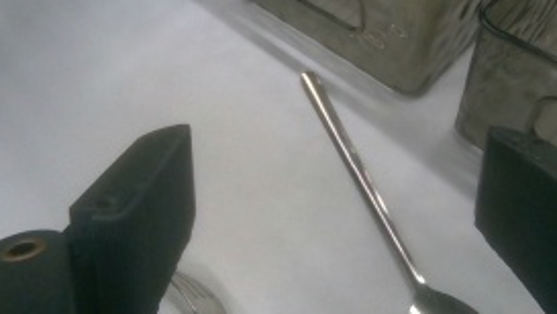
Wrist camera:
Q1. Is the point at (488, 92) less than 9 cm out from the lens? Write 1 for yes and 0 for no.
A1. 0

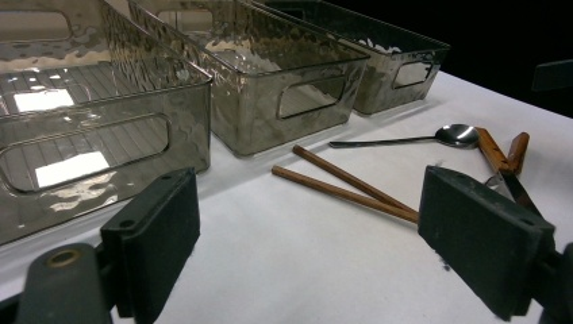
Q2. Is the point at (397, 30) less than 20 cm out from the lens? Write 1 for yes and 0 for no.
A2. 0

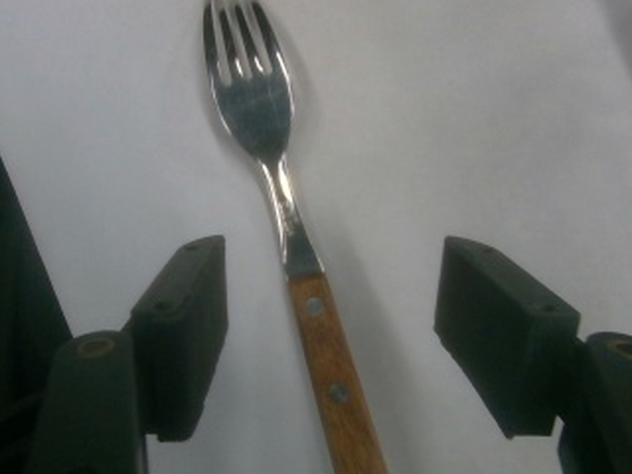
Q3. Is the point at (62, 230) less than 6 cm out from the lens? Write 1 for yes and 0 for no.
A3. 0

